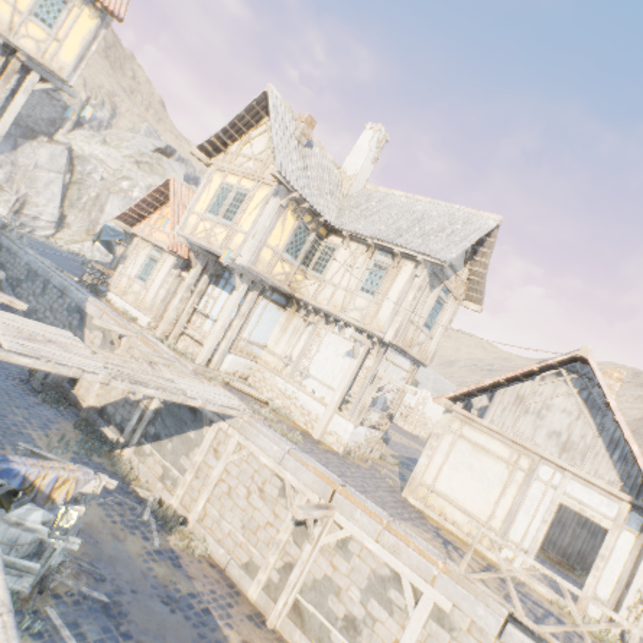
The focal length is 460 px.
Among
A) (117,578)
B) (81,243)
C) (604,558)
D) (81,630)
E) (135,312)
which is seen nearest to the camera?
(81,630)

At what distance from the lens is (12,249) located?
2419 cm

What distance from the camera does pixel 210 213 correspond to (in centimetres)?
1708

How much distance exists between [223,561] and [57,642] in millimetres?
4693

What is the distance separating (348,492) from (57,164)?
51678 mm

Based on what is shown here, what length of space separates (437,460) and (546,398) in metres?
3.63

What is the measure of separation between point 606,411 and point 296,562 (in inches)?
339

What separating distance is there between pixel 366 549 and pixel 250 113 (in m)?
14.6

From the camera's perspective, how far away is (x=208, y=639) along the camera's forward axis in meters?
9.57

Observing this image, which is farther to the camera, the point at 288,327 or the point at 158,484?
the point at 288,327

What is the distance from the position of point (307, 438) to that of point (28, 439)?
7.91 m

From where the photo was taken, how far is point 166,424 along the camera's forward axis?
1488cm

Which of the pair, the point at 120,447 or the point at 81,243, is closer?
the point at 120,447

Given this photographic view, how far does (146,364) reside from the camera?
1297cm

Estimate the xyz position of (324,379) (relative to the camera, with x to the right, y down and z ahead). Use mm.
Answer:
(145, 2044, 16749)

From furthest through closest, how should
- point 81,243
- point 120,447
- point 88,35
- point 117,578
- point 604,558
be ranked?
point 81,243
point 88,35
point 120,447
point 604,558
point 117,578

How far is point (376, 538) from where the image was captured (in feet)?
33.8

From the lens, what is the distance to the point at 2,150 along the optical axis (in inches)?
1844

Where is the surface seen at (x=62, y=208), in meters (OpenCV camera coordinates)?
(-26.72, -11.83, 49.28)

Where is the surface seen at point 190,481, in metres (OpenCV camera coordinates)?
(-3.71, 4.54, 13.58)

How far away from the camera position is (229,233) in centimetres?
1616

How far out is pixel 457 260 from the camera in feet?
56.1
